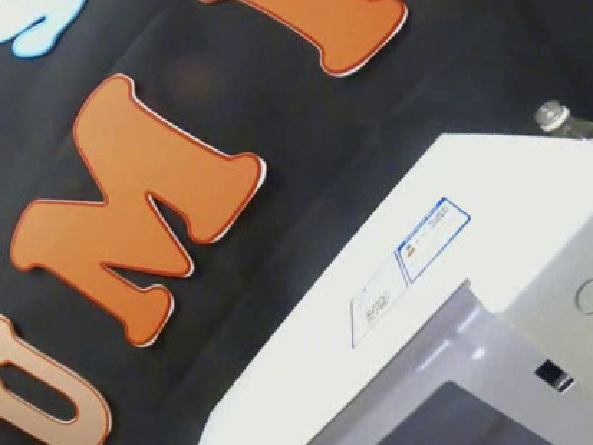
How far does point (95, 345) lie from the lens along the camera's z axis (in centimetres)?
66.0

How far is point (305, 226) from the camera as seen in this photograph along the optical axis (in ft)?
2.003

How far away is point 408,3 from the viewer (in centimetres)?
54.7

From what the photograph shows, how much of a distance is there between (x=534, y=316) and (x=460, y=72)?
519mm

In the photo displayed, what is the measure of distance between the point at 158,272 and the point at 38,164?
0.904 ft

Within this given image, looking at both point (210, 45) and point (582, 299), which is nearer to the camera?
point (582, 299)

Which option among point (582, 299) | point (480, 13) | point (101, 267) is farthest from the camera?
point (101, 267)

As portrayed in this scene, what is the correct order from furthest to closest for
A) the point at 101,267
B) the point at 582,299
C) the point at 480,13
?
the point at 101,267 > the point at 480,13 > the point at 582,299

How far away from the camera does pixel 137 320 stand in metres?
0.647

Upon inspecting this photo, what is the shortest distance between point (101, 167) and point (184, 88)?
0.169 meters

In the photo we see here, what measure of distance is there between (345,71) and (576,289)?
1.673 feet

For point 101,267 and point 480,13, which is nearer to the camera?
point 480,13

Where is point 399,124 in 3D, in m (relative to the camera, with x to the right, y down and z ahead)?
(0.130, -0.149, 0.577)

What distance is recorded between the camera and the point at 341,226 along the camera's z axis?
23.87 inches

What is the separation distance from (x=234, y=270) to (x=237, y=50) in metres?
0.342

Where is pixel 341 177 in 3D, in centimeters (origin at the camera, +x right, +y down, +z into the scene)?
(5.7, -6.8, 59.6)

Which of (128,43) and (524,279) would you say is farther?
(128,43)

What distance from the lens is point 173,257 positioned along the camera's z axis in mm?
628

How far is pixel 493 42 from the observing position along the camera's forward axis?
543mm

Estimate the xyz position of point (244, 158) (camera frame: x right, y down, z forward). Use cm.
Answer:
(-6.9, -9.7, 59.9)

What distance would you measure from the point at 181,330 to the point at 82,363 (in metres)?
0.192

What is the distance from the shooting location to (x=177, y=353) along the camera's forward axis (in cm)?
66.7

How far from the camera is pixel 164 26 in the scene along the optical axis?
22.69 inches
